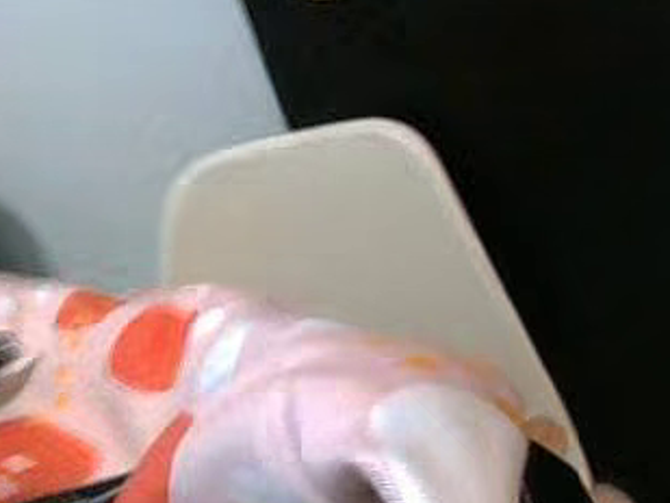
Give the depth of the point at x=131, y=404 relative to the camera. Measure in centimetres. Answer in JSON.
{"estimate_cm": 20.4}
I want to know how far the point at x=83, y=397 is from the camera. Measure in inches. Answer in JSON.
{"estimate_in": 7.8}
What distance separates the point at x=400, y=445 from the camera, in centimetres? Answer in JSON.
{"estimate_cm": 8.1}
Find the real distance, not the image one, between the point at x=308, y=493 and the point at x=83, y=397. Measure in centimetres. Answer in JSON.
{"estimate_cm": 11.5}
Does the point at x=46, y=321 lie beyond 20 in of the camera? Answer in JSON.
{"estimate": false}
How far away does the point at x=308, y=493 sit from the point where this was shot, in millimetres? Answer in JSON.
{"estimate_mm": 97}
